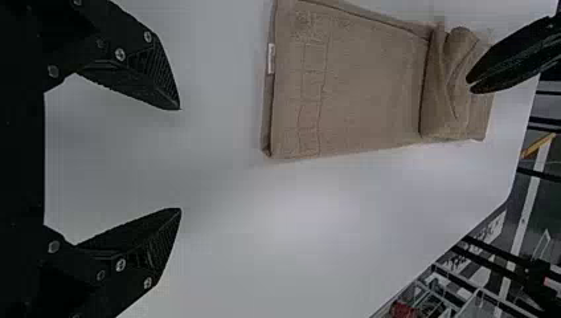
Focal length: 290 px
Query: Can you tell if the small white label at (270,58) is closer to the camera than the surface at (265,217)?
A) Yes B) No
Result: A)
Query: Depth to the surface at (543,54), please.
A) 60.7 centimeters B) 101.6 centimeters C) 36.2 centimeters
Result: C)
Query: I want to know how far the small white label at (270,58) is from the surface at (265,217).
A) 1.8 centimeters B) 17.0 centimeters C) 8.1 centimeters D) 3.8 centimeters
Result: B)
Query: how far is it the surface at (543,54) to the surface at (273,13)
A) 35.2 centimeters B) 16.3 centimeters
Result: A)
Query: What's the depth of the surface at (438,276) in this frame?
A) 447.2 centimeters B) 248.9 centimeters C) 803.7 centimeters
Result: B)
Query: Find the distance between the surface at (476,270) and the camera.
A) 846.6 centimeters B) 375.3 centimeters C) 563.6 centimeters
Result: B)
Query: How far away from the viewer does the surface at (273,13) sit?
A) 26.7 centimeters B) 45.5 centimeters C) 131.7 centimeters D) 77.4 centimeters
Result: A)
